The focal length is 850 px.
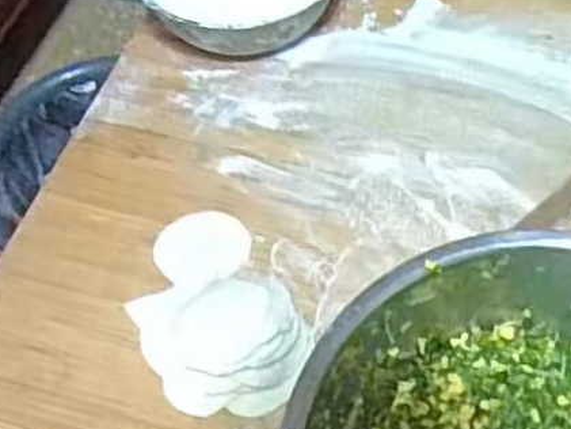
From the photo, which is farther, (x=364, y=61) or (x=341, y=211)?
(x=364, y=61)

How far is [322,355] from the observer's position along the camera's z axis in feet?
1.336

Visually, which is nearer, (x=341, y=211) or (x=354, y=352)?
(x=354, y=352)

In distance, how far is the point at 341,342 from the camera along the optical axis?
16.16 inches

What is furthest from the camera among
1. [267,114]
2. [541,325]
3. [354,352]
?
[267,114]

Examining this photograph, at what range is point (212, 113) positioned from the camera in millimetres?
616

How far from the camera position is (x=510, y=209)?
1.799 feet

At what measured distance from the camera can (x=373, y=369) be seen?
1.451 ft

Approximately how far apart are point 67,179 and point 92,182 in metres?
0.019

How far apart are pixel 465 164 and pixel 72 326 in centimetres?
27.3

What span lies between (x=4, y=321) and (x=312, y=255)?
0.192m

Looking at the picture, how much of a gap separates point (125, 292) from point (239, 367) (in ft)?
0.348

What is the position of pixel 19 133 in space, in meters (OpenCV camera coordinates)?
(-0.291, -0.089, 0.950)

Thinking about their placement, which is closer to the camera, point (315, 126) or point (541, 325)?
point (541, 325)

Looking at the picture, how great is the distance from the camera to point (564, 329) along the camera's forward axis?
18.52 inches

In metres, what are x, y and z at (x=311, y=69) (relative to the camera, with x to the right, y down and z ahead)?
(0.019, -0.107, 0.626)

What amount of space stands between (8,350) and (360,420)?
0.219 m

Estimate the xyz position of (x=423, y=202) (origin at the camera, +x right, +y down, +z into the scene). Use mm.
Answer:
(91, -8, 554)

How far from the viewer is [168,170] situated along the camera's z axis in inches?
23.06

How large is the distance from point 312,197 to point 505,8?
22.2 centimetres

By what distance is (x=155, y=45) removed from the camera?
654 mm

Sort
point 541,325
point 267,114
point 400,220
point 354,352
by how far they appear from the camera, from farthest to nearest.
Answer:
point 267,114 > point 400,220 > point 541,325 > point 354,352

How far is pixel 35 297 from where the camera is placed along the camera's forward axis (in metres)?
0.542
